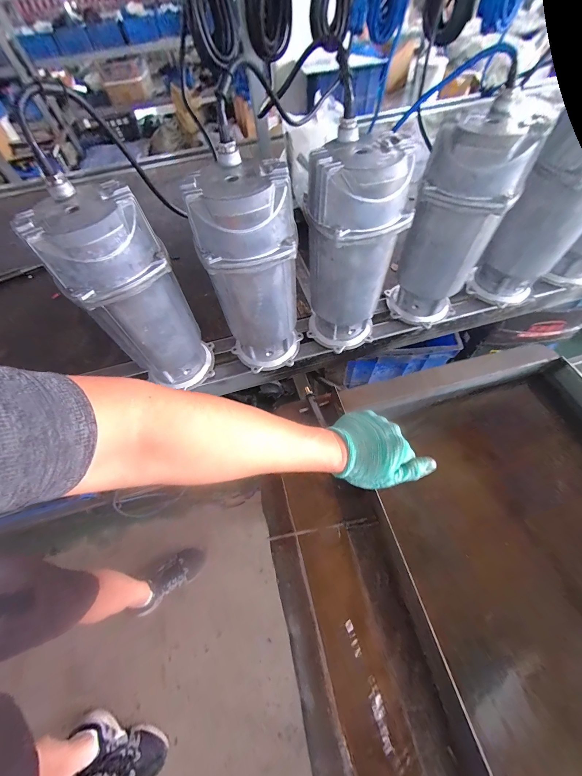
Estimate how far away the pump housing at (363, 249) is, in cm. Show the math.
Endpoints: (349, 119), (337, 352)
Real size ≈ 36.6 cm
Apparent size = √((349 − 337)² + (352 − 119)²) = 233 px
Focal length ≈ 280 px
Depth = focal length × real size / apparent size = 280 × 36.6 / 233 = 44.0 cm
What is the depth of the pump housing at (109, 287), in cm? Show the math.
Endpoints: (55, 176), (212, 375)
Real size ≈ 37.4 cm
Apparent size = √((212 − 55)² + (375 − 176)²) = 253 px
Depth = focal length × real size / apparent size = 280 × 37.4 / 253 = 41.4 cm
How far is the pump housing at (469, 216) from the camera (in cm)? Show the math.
Endpoints: (514, 89), (404, 321)
Real size ≈ 42.1 cm
Apparent size = √((514 − 404)² + (321 − 89)²) = 257 px
Depth = focal length × real size / apparent size = 280 × 42.1 / 257 = 45.9 cm
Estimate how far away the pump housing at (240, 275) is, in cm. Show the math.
Endpoints: (218, 162), (271, 370)
Real size ≈ 32.9 cm
Apparent size = √((271 − 218)² + (370 − 162)²) = 215 px
Depth = focal length × real size / apparent size = 280 × 32.9 / 215 = 42.8 cm
